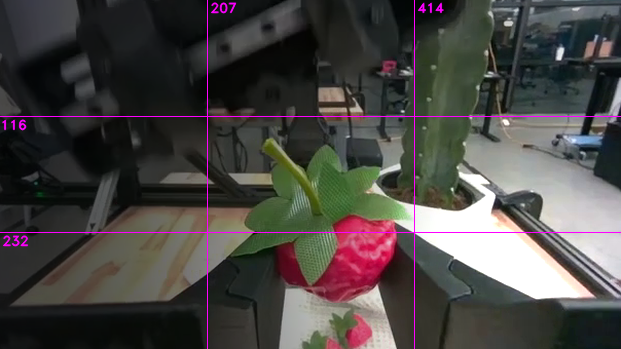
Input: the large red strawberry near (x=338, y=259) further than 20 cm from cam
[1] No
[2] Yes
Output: 1
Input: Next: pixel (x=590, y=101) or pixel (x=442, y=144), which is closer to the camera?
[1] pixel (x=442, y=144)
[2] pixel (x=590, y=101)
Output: 1
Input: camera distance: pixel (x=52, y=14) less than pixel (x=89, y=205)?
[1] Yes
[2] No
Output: 2
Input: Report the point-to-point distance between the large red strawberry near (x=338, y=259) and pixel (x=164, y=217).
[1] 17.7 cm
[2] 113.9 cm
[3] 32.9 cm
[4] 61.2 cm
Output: 4
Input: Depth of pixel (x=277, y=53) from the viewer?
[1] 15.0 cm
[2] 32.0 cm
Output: 1
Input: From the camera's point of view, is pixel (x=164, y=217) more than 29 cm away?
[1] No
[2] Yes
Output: 2
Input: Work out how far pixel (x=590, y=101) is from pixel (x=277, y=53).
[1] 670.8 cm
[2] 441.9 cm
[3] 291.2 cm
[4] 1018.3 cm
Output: 2
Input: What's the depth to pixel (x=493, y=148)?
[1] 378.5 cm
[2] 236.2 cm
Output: 1
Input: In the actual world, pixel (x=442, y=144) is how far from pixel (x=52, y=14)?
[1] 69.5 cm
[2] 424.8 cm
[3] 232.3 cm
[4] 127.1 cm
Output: 2
